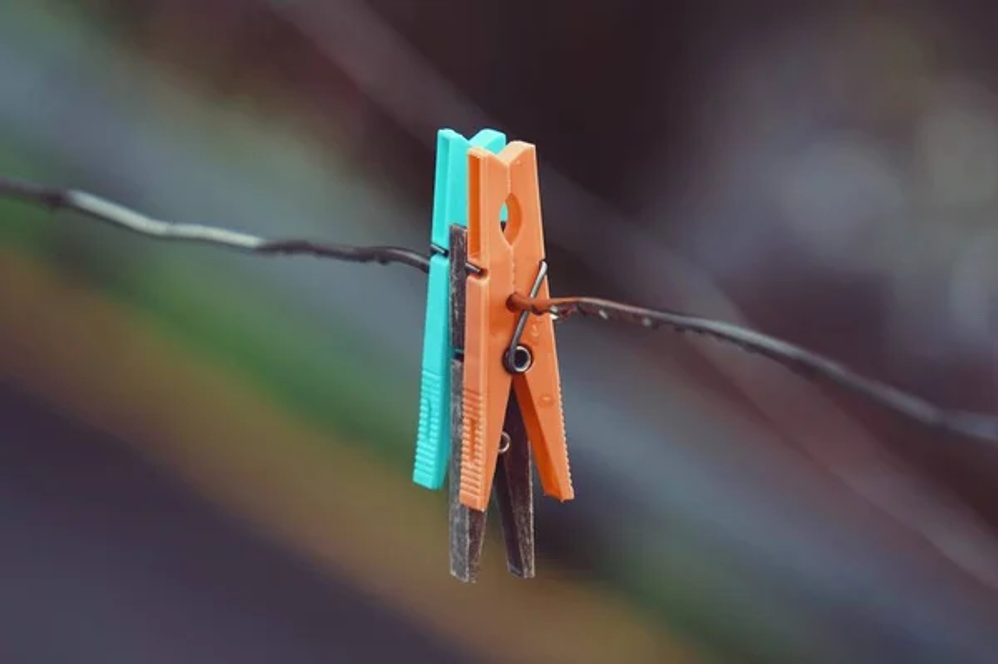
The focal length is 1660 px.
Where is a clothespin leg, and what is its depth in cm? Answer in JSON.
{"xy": [461, 513], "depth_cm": 34.0}
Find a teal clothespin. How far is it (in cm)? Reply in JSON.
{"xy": [439, 303], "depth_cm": 33.2}
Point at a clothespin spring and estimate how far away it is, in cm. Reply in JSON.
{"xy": [516, 348], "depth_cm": 32.7}
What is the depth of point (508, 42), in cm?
36.7
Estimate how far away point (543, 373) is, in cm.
33.2
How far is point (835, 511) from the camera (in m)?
0.365
